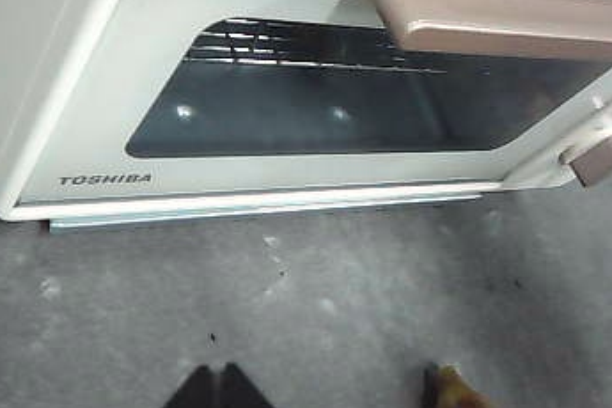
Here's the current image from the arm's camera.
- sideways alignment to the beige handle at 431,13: right: 6.2cm
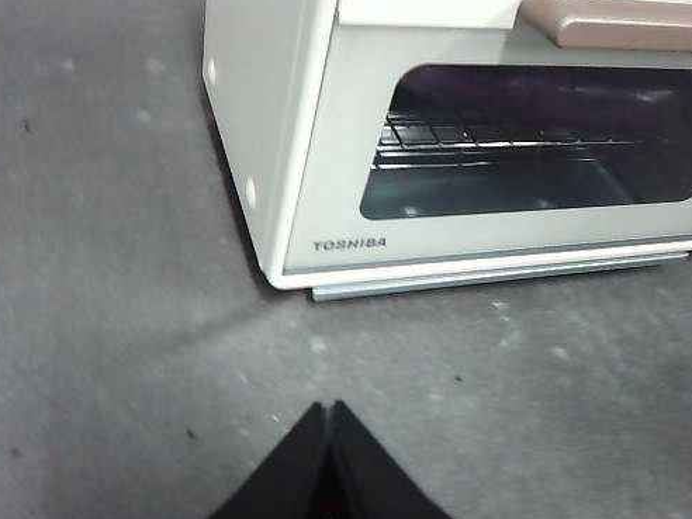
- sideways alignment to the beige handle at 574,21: right: 8.7cm
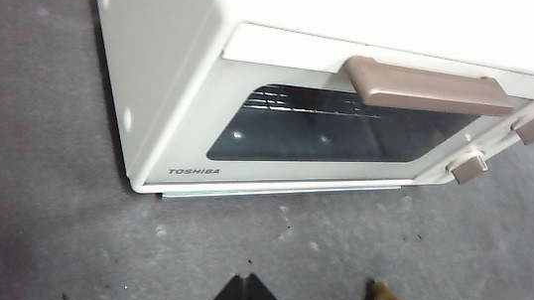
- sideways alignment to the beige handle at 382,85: right: 7.2cm
